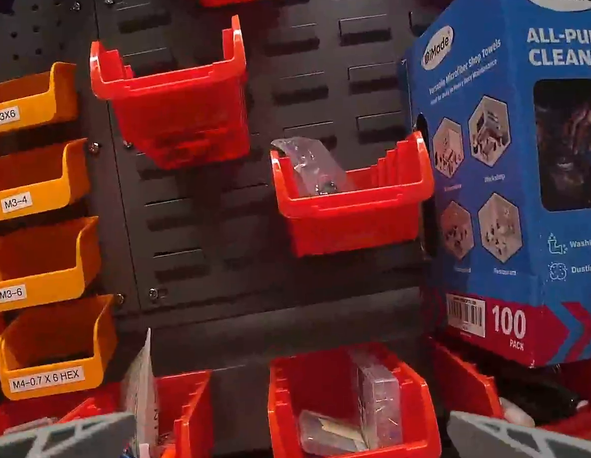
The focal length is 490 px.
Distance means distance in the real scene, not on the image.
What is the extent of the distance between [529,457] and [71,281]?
1.259 feet

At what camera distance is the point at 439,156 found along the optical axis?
364mm

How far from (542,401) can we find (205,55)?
42.6cm

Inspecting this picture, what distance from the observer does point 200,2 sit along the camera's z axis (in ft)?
1.62

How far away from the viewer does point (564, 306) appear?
0.882 ft

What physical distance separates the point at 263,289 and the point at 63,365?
193mm

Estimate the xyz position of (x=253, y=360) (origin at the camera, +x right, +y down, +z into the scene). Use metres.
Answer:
(-0.040, 0.128, 0.470)

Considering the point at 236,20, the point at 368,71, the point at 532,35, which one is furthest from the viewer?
the point at 368,71

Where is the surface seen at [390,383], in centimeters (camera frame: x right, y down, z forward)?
(6.4, 10.1, 31.4)

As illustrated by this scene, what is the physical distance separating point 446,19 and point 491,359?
0.25 metres

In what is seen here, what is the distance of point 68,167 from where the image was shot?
405mm

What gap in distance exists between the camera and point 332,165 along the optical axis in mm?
386

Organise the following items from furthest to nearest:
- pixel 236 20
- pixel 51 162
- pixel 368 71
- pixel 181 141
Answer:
pixel 368 71
pixel 51 162
pixel 181 141
pixel 236 20

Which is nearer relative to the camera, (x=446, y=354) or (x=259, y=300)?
(x=446, y=354)

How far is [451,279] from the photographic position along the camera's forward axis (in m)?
0.36

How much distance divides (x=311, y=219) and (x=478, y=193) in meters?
0.11

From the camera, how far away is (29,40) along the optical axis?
0.49 m

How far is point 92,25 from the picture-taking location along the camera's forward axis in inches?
19.30

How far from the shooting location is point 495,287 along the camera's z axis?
0.30 meters

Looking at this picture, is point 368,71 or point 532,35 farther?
point 368,71

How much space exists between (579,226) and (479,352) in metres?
0.13

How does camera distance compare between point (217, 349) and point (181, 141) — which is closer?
point (181, 141)

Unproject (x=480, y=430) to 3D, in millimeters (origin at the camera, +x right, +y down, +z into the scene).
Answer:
(39, 41, 95)
